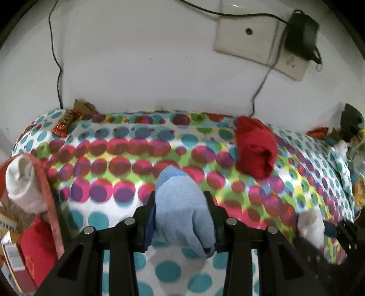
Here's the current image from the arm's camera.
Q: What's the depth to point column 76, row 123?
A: 0.203 metres
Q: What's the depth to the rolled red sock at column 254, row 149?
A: 0.141 metres
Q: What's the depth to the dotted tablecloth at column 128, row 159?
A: 0.171 metres
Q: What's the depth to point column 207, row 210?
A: 0.086 metres
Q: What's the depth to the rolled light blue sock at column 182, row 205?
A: 0.087 metres
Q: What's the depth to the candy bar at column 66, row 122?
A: 0.183 metres
